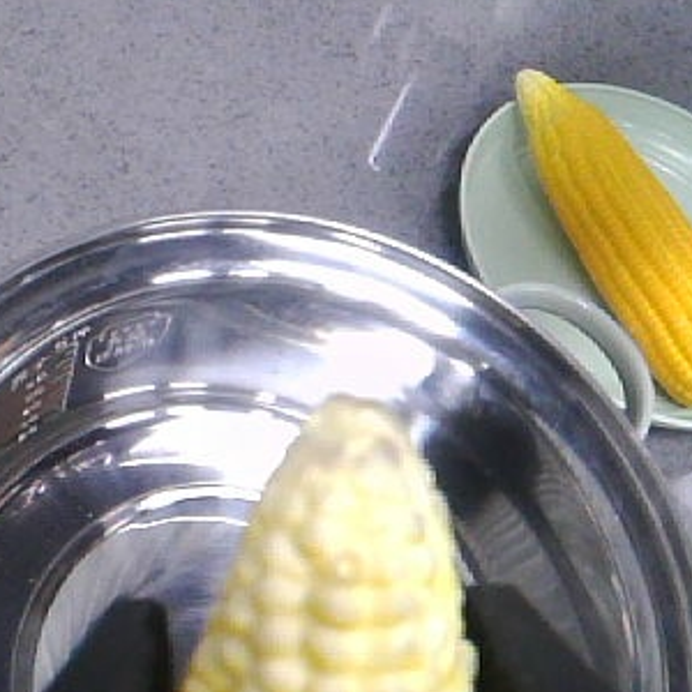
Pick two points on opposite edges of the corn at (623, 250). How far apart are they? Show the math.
True size ≈ 4.9 cm
Edge pixels: (589, 274), (681, 212)
Size in the image = √((681 - 589)² + (274 - 212)²) = 111 px
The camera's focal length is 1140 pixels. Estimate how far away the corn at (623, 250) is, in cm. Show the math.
Depth = focal length · true size / size in the image = 1140 · 4.9 / 111 = 50.3 cm
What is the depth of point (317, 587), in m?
0.092
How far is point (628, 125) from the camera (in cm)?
59.2
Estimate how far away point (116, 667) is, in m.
0.099
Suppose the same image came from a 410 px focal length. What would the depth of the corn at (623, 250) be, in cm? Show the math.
Depth = focal length · true size / size in the image = 410 · 4.9 / 111 = 18.1 cm
